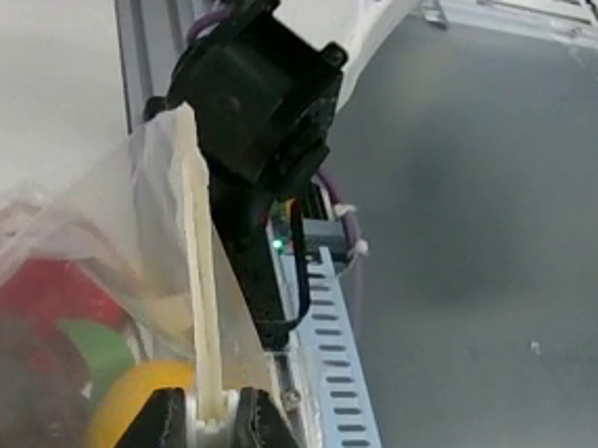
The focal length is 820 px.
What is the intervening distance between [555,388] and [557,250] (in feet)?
0.429

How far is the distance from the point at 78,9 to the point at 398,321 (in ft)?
1.077

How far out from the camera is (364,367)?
515 mm

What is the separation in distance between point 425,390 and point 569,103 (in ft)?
1.257

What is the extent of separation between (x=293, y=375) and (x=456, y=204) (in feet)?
0.732

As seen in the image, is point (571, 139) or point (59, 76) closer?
point (59, 76)

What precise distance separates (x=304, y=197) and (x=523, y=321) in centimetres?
17.9

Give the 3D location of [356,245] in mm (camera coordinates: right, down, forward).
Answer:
(38, 16, 568)

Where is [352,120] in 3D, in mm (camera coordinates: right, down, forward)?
(40, -80, 659)

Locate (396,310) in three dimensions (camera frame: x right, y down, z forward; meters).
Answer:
(0.064, 0.059, 0.554)

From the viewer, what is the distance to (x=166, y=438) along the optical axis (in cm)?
11.6

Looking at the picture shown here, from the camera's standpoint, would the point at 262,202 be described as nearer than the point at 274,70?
No

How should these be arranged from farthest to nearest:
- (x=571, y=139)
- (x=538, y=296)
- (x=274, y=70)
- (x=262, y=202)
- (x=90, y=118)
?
1. (x=571, y=139)
2. (x=538, y=296)
3. (x=90, y=118)
4. (x=262, y=202)
5. (x=274, y=70)

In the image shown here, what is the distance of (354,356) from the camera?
516 millimetres

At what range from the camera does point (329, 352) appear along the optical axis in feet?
1.677

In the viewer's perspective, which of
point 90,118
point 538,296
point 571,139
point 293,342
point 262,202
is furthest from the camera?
point 571,139

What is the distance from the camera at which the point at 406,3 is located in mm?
456

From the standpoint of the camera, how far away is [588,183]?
2.387 ft

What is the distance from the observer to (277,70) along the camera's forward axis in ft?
1.381

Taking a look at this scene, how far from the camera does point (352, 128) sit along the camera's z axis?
0.651 m

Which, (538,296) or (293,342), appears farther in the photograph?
(538,296)

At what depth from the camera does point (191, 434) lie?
0.132 metres

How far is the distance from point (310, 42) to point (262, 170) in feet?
0.224
